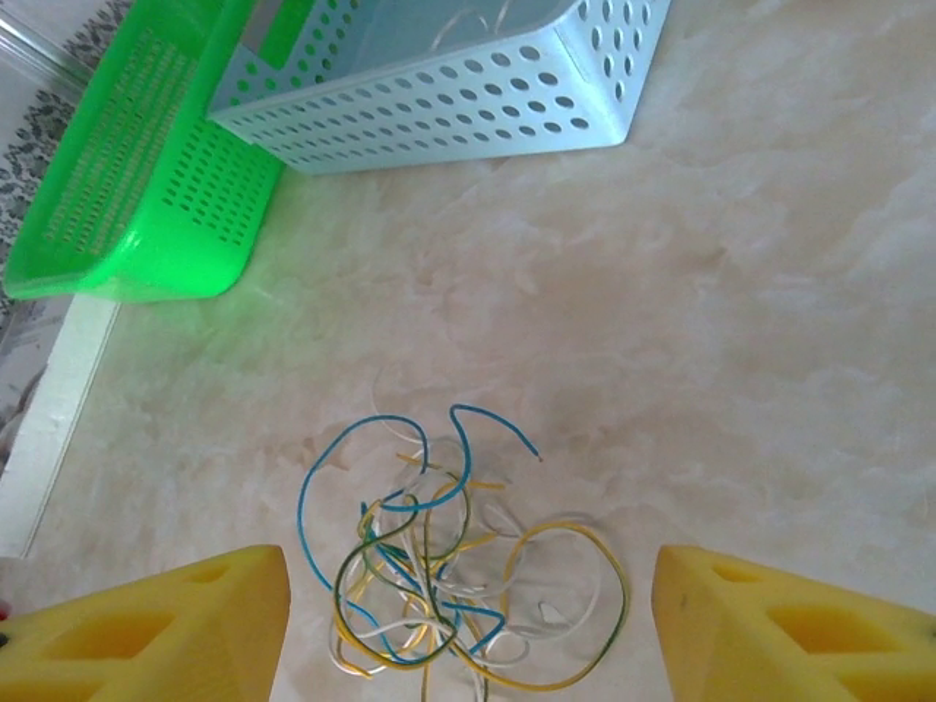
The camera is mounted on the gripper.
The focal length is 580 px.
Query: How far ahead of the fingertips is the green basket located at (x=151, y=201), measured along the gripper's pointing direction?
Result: Roughly 29.7 cm
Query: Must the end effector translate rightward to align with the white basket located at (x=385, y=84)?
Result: Nope
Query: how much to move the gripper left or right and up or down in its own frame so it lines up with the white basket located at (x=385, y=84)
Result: Left: 4.1 cm, up: 7.1 cm
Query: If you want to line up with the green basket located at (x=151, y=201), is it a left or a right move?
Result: Left
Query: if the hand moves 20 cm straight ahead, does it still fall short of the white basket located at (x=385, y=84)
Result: Yep
